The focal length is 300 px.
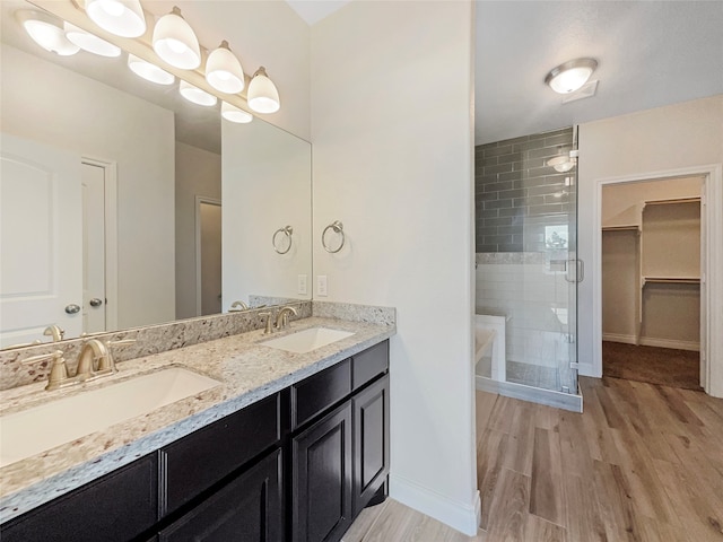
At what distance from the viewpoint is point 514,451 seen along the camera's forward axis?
6.55ft

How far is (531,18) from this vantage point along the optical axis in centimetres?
169

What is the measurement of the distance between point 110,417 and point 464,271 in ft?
4.59

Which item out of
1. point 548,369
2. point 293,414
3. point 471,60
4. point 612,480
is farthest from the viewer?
point 548,369

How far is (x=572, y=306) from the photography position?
9.05 ft

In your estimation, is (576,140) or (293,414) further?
(576,140)

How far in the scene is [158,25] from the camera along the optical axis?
1.14 meters

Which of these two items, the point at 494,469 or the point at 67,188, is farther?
the point at 494,469

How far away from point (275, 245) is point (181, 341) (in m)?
0.77

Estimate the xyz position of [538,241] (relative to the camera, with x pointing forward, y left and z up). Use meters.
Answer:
(2.87, -1.69, 0.29)

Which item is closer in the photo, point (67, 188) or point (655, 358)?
point (67, 188)

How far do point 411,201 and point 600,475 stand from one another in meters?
1.93

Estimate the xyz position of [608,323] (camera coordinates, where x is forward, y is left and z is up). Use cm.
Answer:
(449, -369, -78)

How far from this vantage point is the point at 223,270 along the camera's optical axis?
62.0 inches

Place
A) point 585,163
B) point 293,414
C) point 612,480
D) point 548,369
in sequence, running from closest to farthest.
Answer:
point 293,414, point 612,480, point 548,369, point 585,163

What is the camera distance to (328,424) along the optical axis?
3.80ft

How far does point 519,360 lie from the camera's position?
9.41 feet

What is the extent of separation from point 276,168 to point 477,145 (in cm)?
239

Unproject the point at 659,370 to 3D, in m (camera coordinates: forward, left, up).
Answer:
(3.35, -3.32, -1.12)

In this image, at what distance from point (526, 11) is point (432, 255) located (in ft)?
4.78

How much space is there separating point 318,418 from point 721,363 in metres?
3.79

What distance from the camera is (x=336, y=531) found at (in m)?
1.22

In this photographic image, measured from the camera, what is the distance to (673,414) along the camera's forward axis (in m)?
2.42
